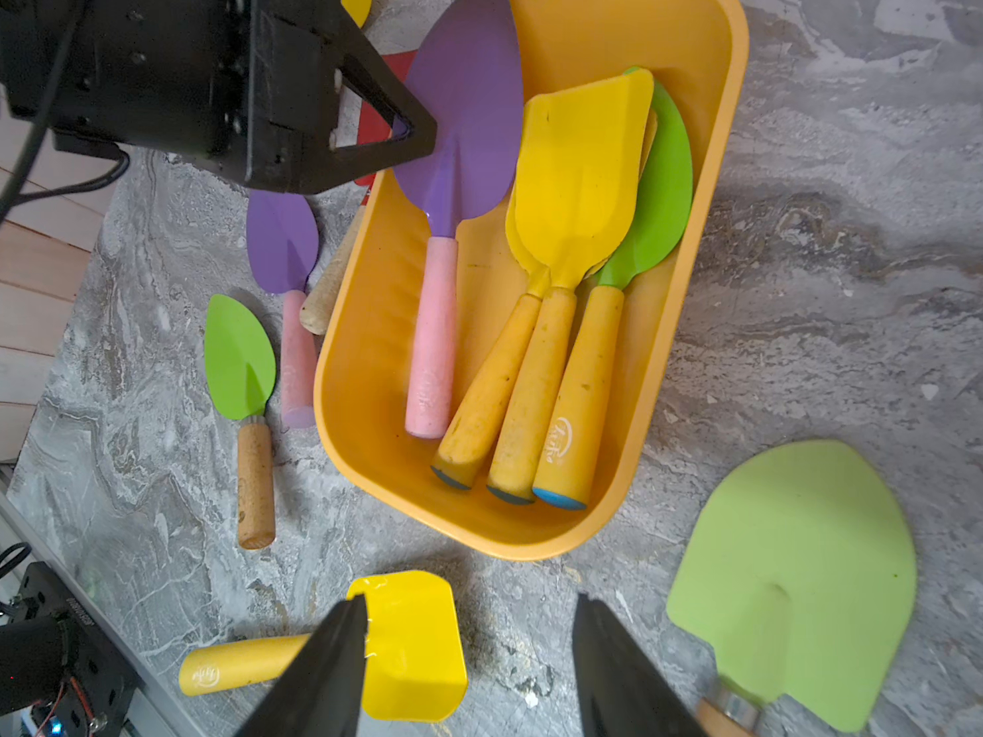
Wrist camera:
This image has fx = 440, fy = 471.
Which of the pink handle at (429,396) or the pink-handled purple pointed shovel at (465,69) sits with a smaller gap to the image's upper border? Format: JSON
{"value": "the pink-handled purple pointed shovel"}
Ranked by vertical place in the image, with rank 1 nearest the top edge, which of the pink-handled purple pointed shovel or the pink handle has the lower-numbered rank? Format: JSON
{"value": "the pink-handled purple pointed shovel"}
